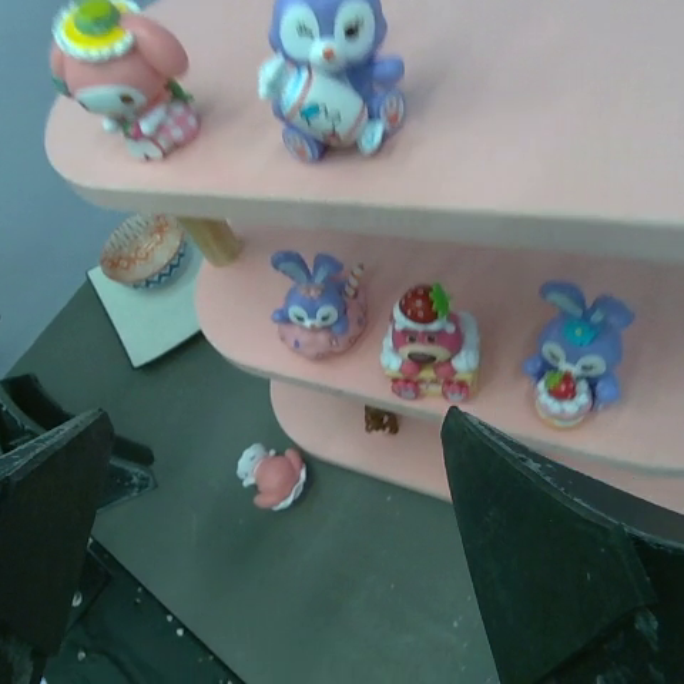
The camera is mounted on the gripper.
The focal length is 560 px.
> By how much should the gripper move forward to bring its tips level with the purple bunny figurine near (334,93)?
96 millimeters
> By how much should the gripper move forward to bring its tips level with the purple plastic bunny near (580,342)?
82 millimeters
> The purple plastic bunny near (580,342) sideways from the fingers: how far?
Right by 135 millimeters
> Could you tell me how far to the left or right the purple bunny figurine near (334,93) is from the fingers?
Right by 18 millimeters
